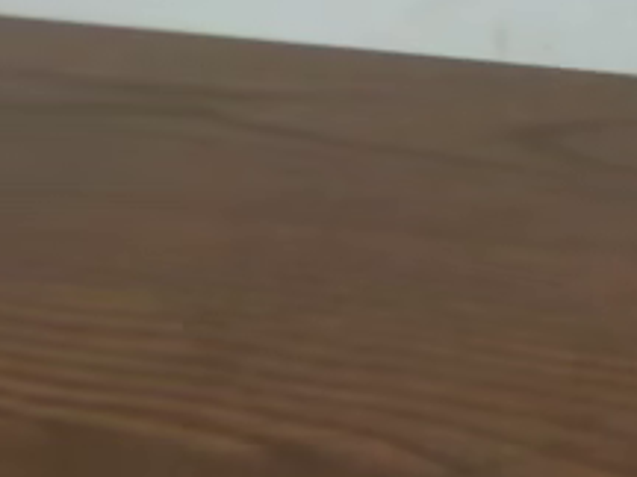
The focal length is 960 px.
proximity winner pixel (160, 454) vs pixel (626, 290) ... pixel (160, 454)
camera range gap pixel (263, 92) over pixel (576, 366) ... 8.5 in
range to pixel (210, 116) ... 21.8 in
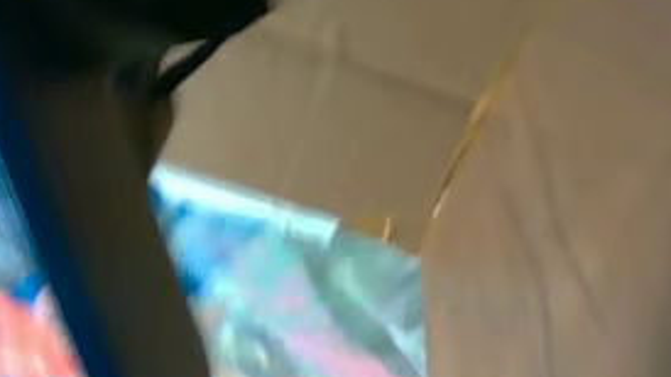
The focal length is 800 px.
proximity winner pixel (358, 184) vs pixel (277, 361) ... pixel (358, 184)
camera range gap pixel (326, 348) over pixel (461, 11) ... 11.3 in
range to pixel (28, 309) ... 43.7 in
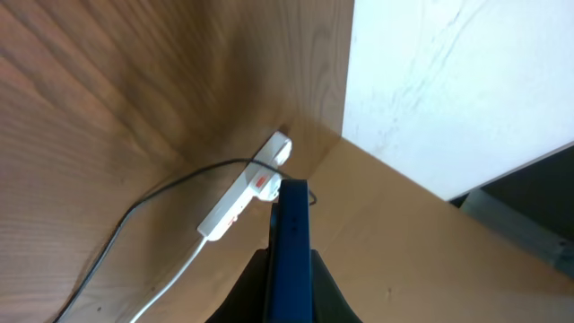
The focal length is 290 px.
proximity winner pixel (178, 252) vs pixel (427, 224) ... pixel (178, 252)
camera range gap pixel (349, 122) over pixel (163, 210) ... 18.5 in
range to pixel (425, 56) ... 17.3 in
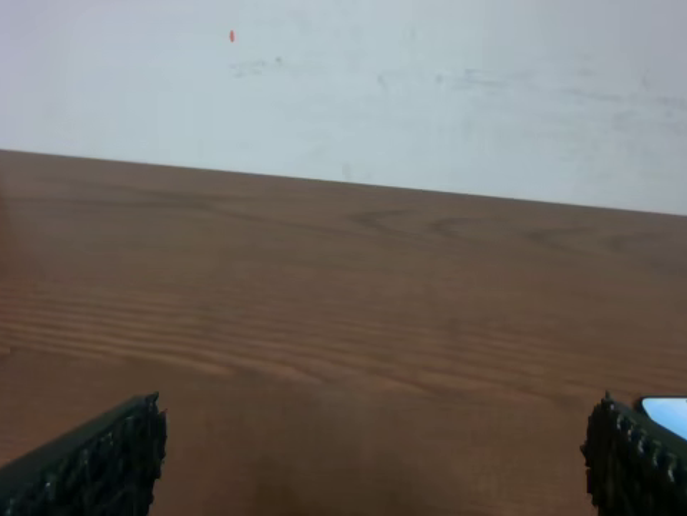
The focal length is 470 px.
proximity winner pixel (626, 248) vs pixel (440, 201) ... pixel (626, 248)
camera range gap pixel (195, 155) over pixel (193, 291) ... 8.6 in
range to pixel (198, 121) ... 23.5 in
